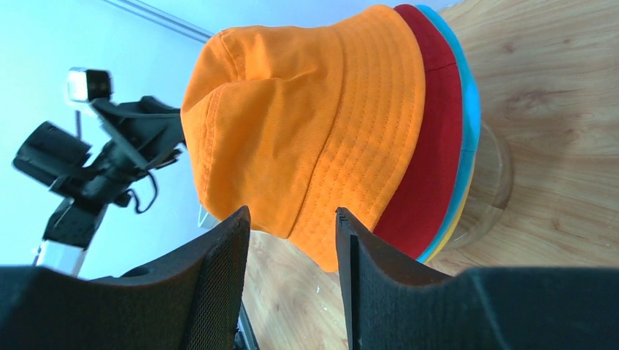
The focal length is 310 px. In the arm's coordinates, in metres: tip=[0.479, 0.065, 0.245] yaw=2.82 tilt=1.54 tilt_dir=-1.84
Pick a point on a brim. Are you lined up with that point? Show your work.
Brim: pixel (406, 227)
Spot straight below the gripper: (554, 287)
Offset right in the picture ≈ -0.015 m
Offset up in the picture ≈ 0.024 m
Picture right, in the arm's axes = (cos(yaw), sin(yaw)) = (cos(2.82), sin(2.82)) = (-0.949, 0.316)
Picture up, in the arm's axes = (-sin(yaw), cos(yaw)) = (-0.316, -0.949)
Move = offset right × picture right + offset up × picture up = -0.015 × (-0.949, 0.316) + 0.024 × (-0.316, -0.949) = (0.007, -0.028) m
New position = tip + move = (0.479, 0.065) + (0.007, -0.028) = (0.486, 0.037) m
Length of the move = √(0.007² + (-0.028)²) = 0.029 m
Lined up (within 0.02 m)? 0.029 ≥ 0.02, so no
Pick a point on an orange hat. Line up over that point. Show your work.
Orange hat: pixel (301, 111)
Spot straight below the gripper: (554, 287)
Offset right in the picture ≈ -0.003 m
Offset up in the picture ≈ 0.077 m
Picture right, in the arm's axes = (cos(yaw), sin(yaw)) = (cos(2.82), sin(2.82)) = (-0.949, 0.316)
Picture up, in the arm's axes = (-sin(yaw), cos(yaw)) = (-0.316, -0.949)
Move = offset right × picture right + offset up × picture up = -0.003 × (-0.949, 0.316) + 0.077 × (-0.316, -0.949) = (-0.021, -0.074) m
New position = tip + move = (0.479, 0.065) + (-0.021, -0.074) = (0.458, -0.009) m
Length of the move = √((-0.021)² + (-0.074)²) = 0.077 m
Lined up to begin with (within 0.02 m)? 0.077 ≥ 0.02, so no
